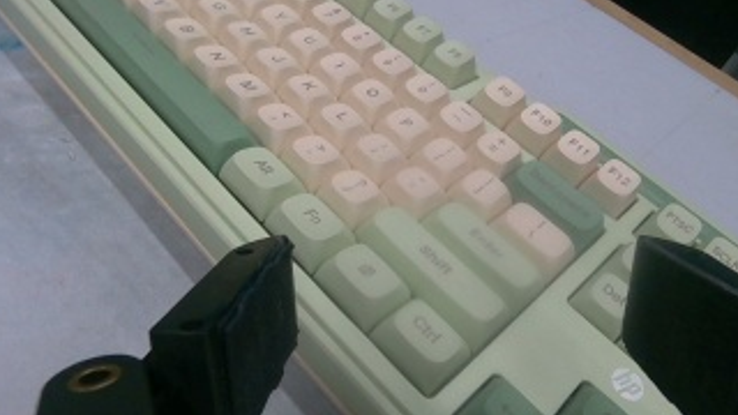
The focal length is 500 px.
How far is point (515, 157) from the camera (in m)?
0.183
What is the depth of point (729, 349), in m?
0.073
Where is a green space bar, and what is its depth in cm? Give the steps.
Position in the image: (178, 97)
Edge pixels: (126, 78), (161, 44)
Apparent span = √((161 - 126)² + (78 - 44)²) = 49 px
Physical span ≈ 1.7 cm
Depth = focal length × physical span / apparent span = 500 × 1.7 / 49 = 17.3 cm
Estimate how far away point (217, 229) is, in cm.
14.5
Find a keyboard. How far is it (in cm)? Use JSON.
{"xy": [312, 121], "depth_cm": 17.6}
